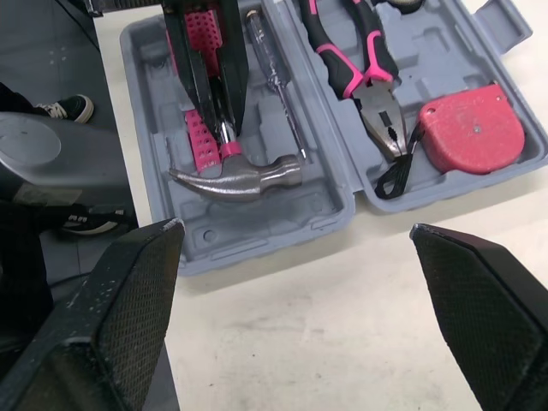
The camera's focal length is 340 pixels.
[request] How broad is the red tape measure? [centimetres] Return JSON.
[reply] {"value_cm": 6.0}
